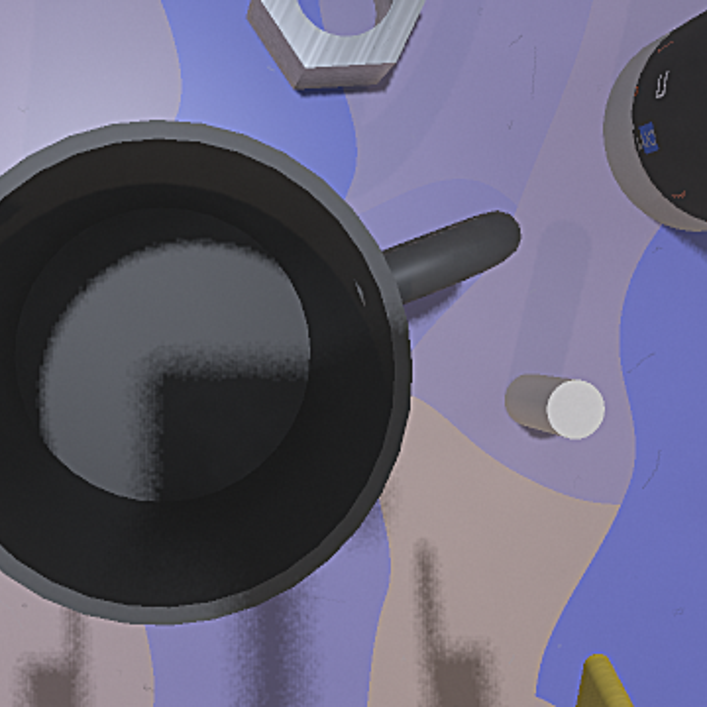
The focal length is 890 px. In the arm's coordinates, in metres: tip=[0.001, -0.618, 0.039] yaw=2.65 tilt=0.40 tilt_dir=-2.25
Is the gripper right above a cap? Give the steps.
Cap: at (554, 405)
Spot straight below the gripper: (223, 610)
Gap right in the image ≈ 0.085 m
Gap up in the image ≈ 0.026 m
Image right, in the arm's axes = (cos(yaw), sin(yaw)) = (cos(2.65), sin(2.65)) = (-0.882, 0.472)
Image up, in the arm's axes = (-sin(yaw), cos(yaw)) = (-0.472, -0.882)
Move = gap right × image right + gap up × image up = 0.085 × (-0.882, 0.472) + 0.026 × (-0.472, -0.882) = (-0.087, 0.017) m
New position = tip + move = (0.001, -0.618) + (-0.087, 0.017) = (-0.086, -0.601) m
Length of the move = √((-0.087)² + 0.017²) = 0.089 m
Lined up (within 0.02 m)? 0.089 ≥ 0.02, so no
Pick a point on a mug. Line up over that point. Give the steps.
Mug: at (169, 368)
Spot straight below the gripper: (223, 610)
Gap right in the image ≈ -0.008 m
Gap up in the image ≈ 0.036 m
Image right, in the arm's axes = (cos(yaw), sin(yaw)) = (cos(2.65), sin(2.65)) = (-0.882, 0.472)
Image up, in the arm's axes = (-sin(yaw), cos(yaw)) = (-0.472, -0.882)
Move = gap right × image right + gap up × image up = -0.008 × (-0.882, 0.472) + 0.036 × (-0.472, -0.882) = (-0.010, -0.036) m
New position = tip + move = (0.001, -0.618) + (-0.010, -0.036) = (-0.009, -0.654) m
Length of the move = √((-0.010)² + (-0.036)²) = 0.037 m
Lined up to begin with (within 0.02 m)? 0.037 ≥ 0.02, so no
